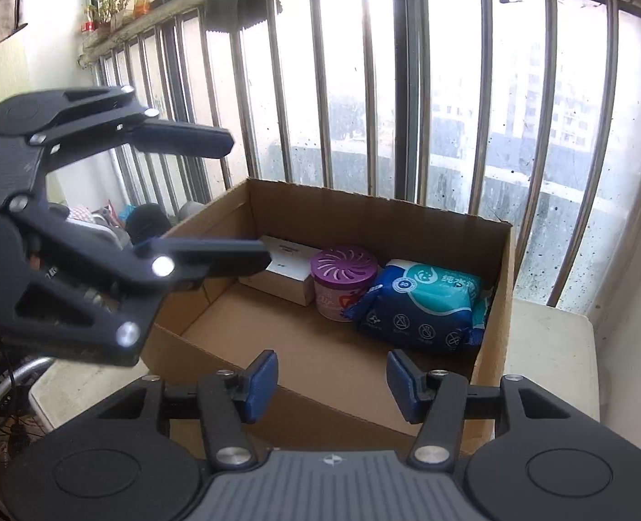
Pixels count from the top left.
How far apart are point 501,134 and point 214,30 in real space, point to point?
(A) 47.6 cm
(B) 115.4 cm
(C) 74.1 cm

(C) 74.1 cm

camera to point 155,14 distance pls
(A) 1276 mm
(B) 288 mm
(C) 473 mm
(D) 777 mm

(D) 777 mm

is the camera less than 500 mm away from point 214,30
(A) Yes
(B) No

(B) No

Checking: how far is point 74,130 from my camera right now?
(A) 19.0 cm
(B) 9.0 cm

(B) 9.0 cm

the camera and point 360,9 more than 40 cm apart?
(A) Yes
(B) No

(A) Yes

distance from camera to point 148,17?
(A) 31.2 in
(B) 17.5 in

(A) 31.2 in

